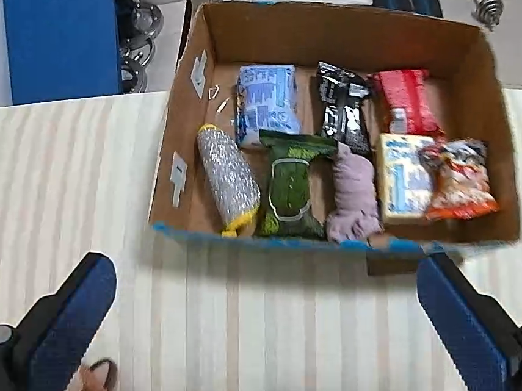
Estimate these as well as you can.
If a tracker's offset is estimated x minus true x (rightward positive), and it put the estimate on the blue pack at pixel x=268, y=105 when the truth was the yellow-blue pack at pixel x=406, y=184, is the offset negative or positive? Format: JSON

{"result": "negative"}

Someone meant to say 'the right one' of the red pack at pixel x=409, y=99 and the green pack at pixel x=293, y=187, as the camera sees them, but said 'the left one' by mistake. Which did they intend, the green pack at pixel x=293, y=187 or the red pack at pixel x=409, y=99? Format: JSON

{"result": "the red pack"}

Swinging the camera right or left would put the blue board at pixel x=60, y=13 farther from the centre of view. Which is it? Format: JSON

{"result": "right"}

On the horizontal interval spanning the centers of the black pack at pixel x=345, y=105 and the silver roll at pixel x=228, y=181, which end, right or left, is the silver roll at pixel x=228, y=181 at? Format: JSON

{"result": "left"}

Would nudging the camera rightward bring the blue board at pixel x=60, y=13 closer to the middle of the view? Format: JSON

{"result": "no"}

